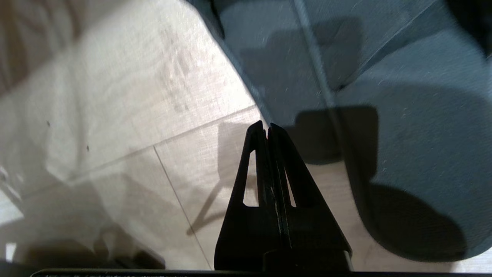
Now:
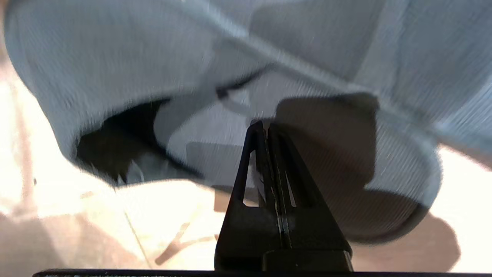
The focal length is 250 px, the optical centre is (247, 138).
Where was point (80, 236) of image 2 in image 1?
[126, 193]
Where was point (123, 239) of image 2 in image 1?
[162, 191]
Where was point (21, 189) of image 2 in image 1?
[76, 156]
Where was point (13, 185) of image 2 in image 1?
[69, 154]
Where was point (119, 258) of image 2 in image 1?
[159, 210]
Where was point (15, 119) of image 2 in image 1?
[73, 96]
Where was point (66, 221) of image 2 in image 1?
[113, 180]
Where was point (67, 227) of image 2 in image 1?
[114, 186]
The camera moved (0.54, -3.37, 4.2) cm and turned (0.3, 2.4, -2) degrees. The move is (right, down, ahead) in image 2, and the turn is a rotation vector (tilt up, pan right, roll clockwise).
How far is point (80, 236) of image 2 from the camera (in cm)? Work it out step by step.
In image 1: (126, 193)
Lens distortion: small
Corrected for the turn = (126, 193) rotated by (-0.3, -2.4, 2) degrees = (111, 191)
Parallax in y = 191 - 236 = -45 px
Pixels from centre = 191 - 138 = 53 px
Depth = (focal length * move down - pixels from centre * move ahead) / parallax = (250 * (-3.37) - 53 * 4.2) / (-45) = (-842.5 - 222.6) / (-45) = -1065.1 / (-45) = 23.7 cm
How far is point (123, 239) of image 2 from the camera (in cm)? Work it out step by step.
In image 1: (162, 191)
Lens distortion: small
Corrected for the turn = (162, 191) rotated by (-0.3, -2.4, 2) degrees = (148, 190)
Parallax in y = 190 - 239 = -49 px
Pixels from centre = 190 - 138 = 52 px
Depth = (focal length * move down - pixels from centre * move ahead) / parallax = (250 * (-3.37) - 52 * 4.2) / (-49) = (-842.5 - 218.4) / (-49) = -1060.9 / (-49) = 21.7 cm
